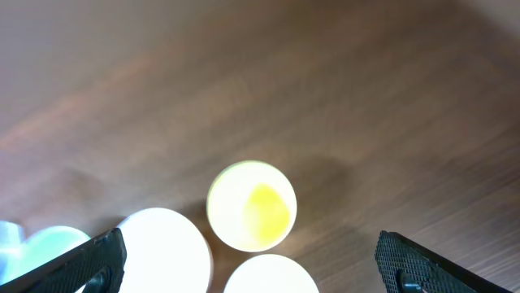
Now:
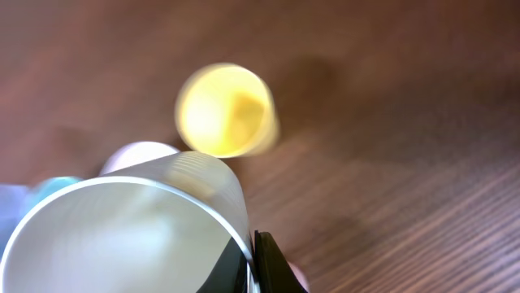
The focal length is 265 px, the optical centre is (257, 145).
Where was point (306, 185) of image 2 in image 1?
hidden
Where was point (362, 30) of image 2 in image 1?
[375, 142]
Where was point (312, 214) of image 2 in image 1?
out of view
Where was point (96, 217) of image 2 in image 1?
out of view
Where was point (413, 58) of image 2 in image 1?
[417, 175]
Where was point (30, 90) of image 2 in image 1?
[53, 131]
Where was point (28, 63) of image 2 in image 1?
[58, 105]
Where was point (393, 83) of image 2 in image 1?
[400, 194]
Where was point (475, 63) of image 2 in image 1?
[470, 191]
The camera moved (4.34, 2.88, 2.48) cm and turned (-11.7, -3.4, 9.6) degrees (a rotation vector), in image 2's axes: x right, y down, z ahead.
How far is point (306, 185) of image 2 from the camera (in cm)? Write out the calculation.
Match in image 1: hidden, so can't triangulate
Depth by eye ≈ 27.0 cm
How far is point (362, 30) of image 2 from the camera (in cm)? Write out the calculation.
Match in image 1: (375, 142)
Lens distortion: small
Corrected for the turn = (375, 142) rotated by (11.7, 3.4, -9.6) degrees = (392, 64)
Disparity in y = 64 − 30 = 34 px
Pixels from centre = 64 − 145 = -81 px
Depth = (focal length × move down − pixels from centre × move ahead) / disparity = (265 × 2.88 − (-81) × 2.48) / 34 = (763.2 − (-200.88)) / 34 = 964.08 / 34 = 28.4 cm
